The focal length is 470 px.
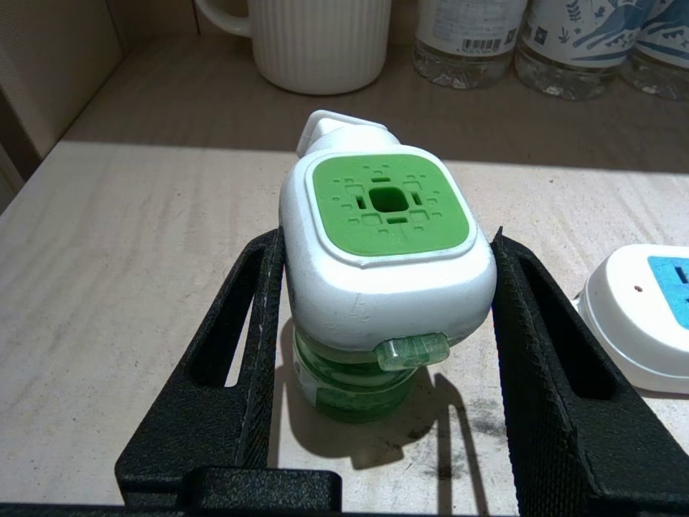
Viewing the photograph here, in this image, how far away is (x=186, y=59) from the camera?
0.33 meters

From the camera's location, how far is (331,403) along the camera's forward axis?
0.14m

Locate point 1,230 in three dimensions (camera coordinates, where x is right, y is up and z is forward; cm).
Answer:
(-15.7, 1.3, 21.4)

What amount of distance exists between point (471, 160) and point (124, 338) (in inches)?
7.73

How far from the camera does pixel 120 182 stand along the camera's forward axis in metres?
0.24

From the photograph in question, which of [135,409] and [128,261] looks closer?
[135,409]

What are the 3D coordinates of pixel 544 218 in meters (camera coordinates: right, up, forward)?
(0.100, 0.020, 0.232)

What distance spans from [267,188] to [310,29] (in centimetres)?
10.5

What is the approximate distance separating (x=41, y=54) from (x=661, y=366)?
0.32 m

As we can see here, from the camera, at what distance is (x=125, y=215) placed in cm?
22.4

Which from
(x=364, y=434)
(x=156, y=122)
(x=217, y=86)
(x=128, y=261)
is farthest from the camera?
(x=217, y=86)

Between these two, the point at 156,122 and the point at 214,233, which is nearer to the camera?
the point at 214,233

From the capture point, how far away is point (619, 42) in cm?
27.9

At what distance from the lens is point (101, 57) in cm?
30.4

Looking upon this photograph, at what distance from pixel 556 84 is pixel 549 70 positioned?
0.01 m

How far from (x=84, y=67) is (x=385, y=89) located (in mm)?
188

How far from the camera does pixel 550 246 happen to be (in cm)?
21.9

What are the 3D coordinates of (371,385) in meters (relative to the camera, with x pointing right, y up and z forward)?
(0.007, -0.033, 0.120)

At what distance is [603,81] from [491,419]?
250 millimetres

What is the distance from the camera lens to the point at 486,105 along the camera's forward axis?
0.30m

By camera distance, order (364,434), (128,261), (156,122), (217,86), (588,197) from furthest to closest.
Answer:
1. (217,86)
2. (156,122)
3. (588,197)
4. (128,261)
5. (364,434)

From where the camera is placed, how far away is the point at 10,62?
22.6 cm

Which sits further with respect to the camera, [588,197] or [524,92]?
[524,92]
